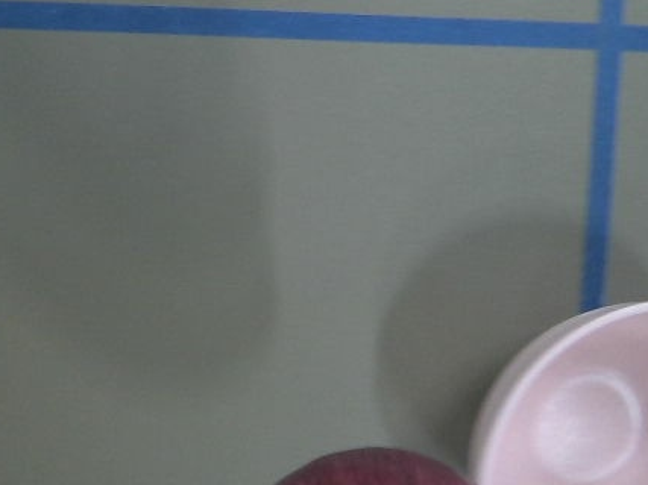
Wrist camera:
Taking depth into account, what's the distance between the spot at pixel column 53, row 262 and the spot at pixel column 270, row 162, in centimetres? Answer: The distance is about 9 centimetres.
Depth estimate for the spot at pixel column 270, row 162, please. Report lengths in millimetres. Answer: Close to 267 millimetres.
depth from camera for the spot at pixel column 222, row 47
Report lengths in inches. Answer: The camera is 10 inches from the spot at pixel column 222, row 47.
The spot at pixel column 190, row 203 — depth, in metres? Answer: Roughly 0.27 metres from the viewpoint.
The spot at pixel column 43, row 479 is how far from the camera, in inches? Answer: 11 inches.
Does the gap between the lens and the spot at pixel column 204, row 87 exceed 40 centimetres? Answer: no
